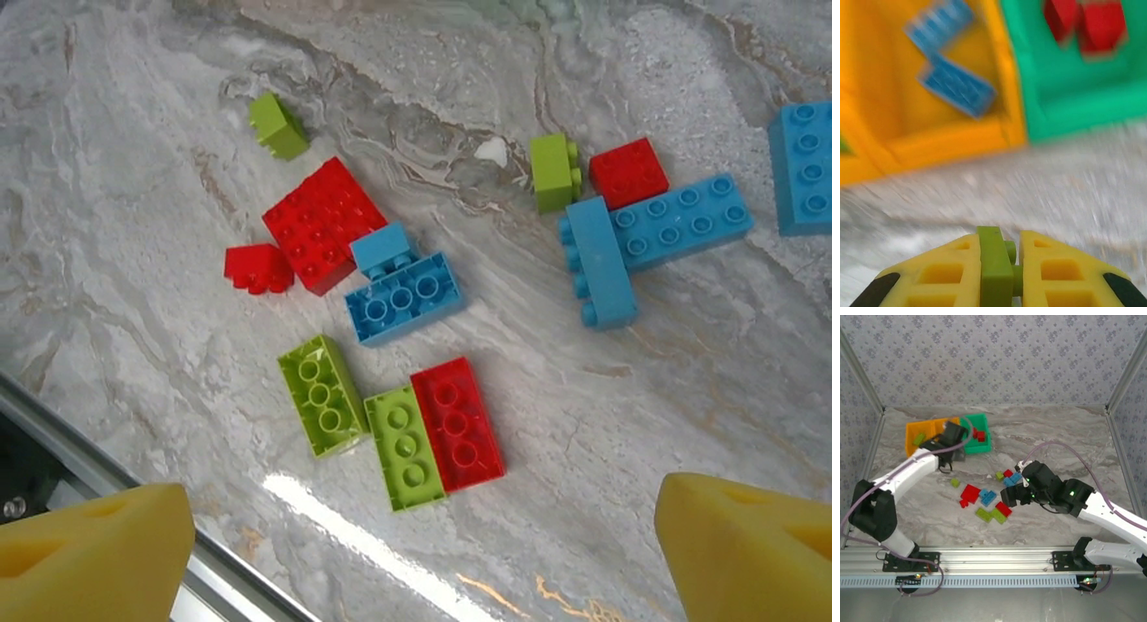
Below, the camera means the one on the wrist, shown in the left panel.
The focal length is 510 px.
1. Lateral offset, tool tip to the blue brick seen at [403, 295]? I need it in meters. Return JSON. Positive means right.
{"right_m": -0.008}
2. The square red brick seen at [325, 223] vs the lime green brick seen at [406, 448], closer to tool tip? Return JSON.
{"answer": "lime green brick"}
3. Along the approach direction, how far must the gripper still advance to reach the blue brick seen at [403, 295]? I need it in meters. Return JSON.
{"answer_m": 0.200}
